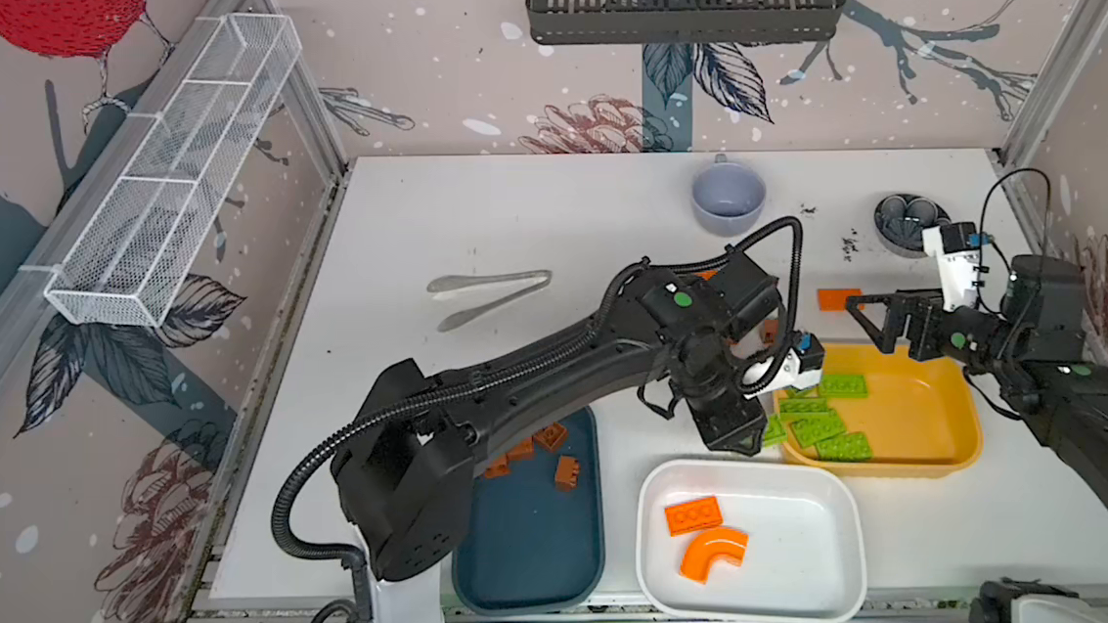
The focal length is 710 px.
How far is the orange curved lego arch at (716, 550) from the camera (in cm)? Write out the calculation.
Endpoints: (680, 565), (751, 536)
Real span: about 8.9 cm
Span in pixels = sqrt((751 - 680)^2 + (565 - 536)^2) = 77 px
Distance from the camera = focal length * real span / span in pixels = 710 * 8.9 / 77 = 82.1 cm
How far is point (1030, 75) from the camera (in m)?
1.171
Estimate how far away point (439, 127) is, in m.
1.245
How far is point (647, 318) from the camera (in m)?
0.571
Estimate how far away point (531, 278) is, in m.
1.084
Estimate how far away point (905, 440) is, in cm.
91.1
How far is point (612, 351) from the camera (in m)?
0.539
